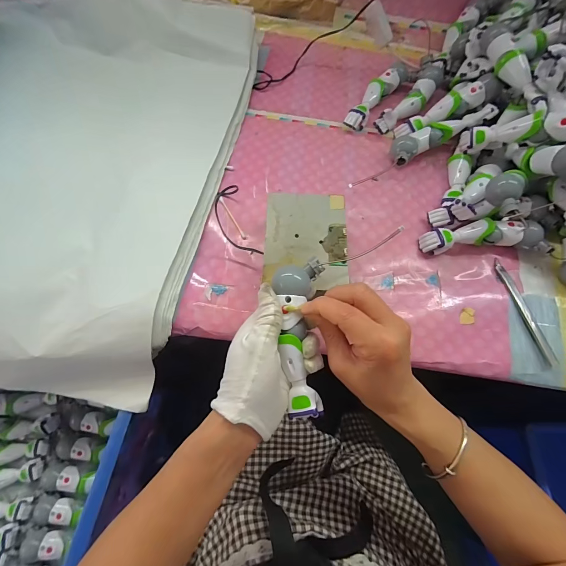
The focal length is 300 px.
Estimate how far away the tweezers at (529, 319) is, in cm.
36.3
